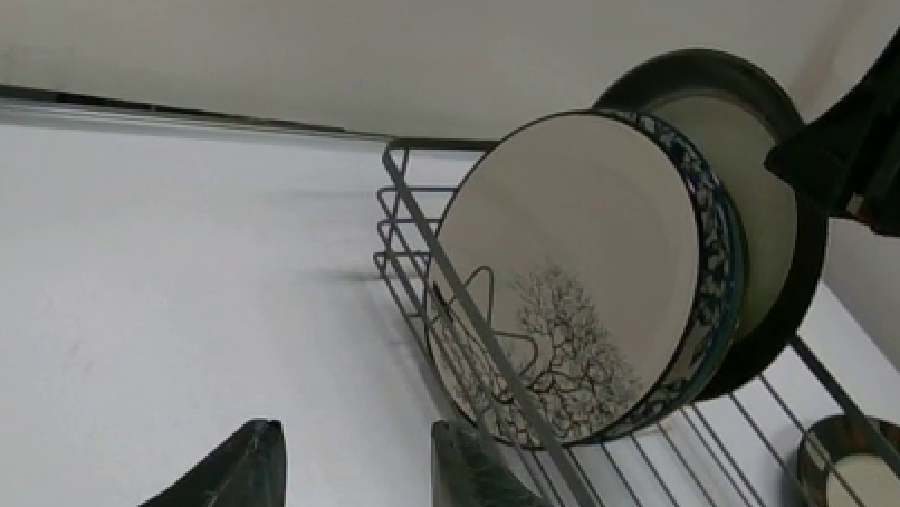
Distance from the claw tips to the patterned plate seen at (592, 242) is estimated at 0.401 metres.
